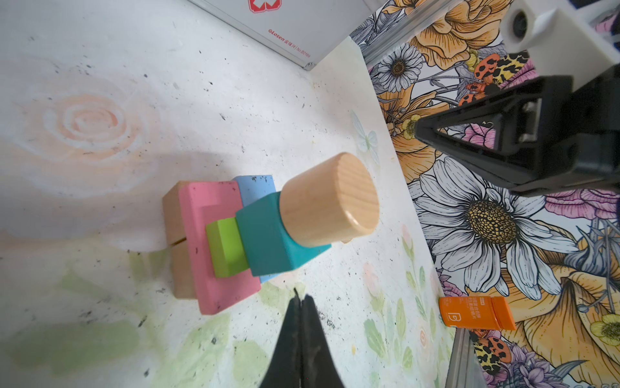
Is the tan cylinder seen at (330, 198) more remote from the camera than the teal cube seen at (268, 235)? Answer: no
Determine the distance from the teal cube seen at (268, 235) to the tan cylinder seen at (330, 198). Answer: 0.035 meters
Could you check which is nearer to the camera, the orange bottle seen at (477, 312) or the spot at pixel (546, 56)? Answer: the spot at pixel (546, 56)
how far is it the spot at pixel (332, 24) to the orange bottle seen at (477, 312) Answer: 0.517 meters
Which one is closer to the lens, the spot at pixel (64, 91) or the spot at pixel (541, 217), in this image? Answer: the spot at pixel (64, 91)
